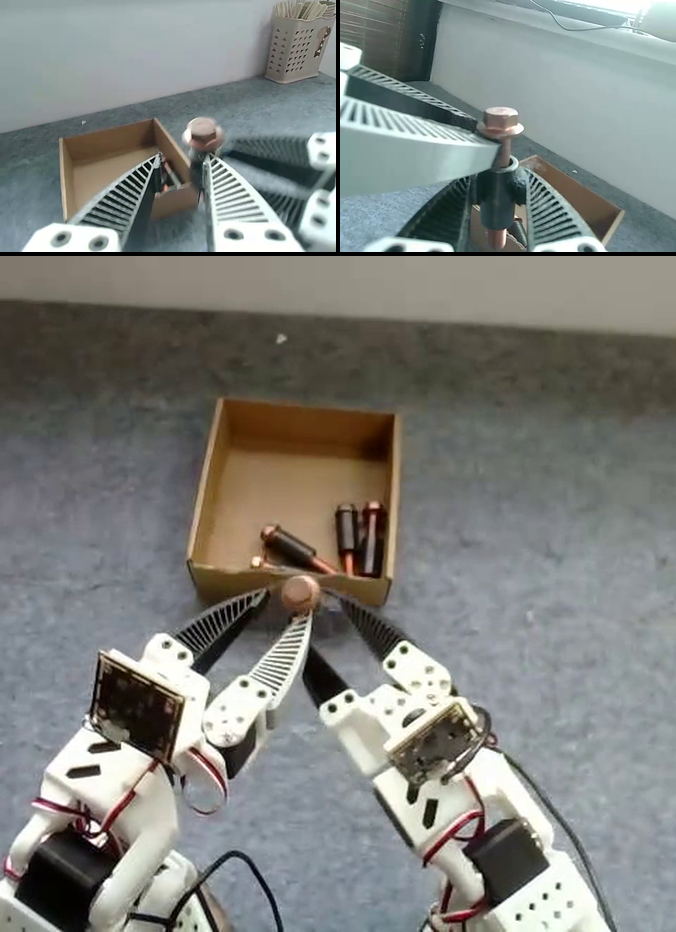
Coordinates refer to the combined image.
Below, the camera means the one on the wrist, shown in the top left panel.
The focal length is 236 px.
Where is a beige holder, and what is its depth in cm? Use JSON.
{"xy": [298, 45], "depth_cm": 56.6}
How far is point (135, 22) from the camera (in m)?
0.443
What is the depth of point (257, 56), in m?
0.622
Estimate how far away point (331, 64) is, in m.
0.728
